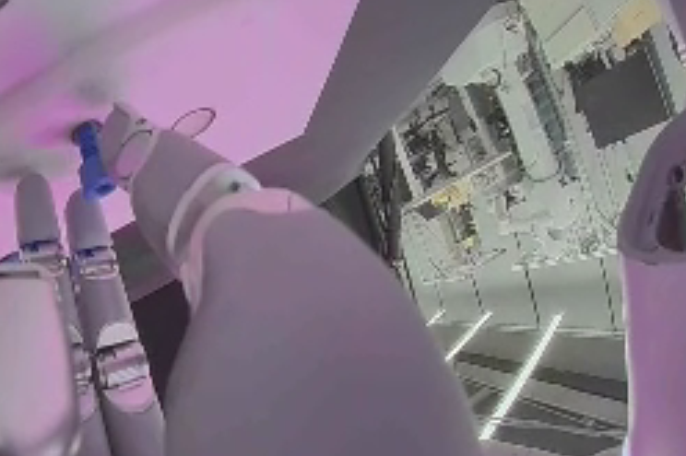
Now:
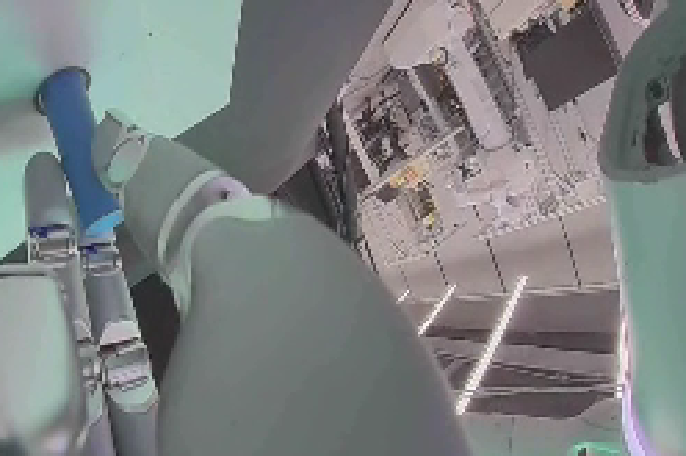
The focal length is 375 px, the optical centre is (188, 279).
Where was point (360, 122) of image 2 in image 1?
[407, 135]
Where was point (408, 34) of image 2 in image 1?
[461, 54]
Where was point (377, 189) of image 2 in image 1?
[419, 205]
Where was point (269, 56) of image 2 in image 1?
[342, 98]
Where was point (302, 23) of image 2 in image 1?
[373, 74]
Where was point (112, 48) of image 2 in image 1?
[227, 96]
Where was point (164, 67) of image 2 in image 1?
[261, 109]
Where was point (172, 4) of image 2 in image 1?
[279, 65]
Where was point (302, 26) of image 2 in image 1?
[373, 76]
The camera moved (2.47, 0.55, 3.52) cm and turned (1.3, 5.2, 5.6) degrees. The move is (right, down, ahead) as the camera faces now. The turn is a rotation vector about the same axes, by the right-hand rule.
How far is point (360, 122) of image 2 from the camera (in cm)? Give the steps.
Match in image 1: (407, 135)
Lens distortion: too large to triangulate
Estimated depth ≈ 287.8 cm
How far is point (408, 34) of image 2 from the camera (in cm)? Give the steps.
Match in image 1: (461, 54)
Lens distortion: too large to triangulate
Estimated depth ≈ 212.0 cm
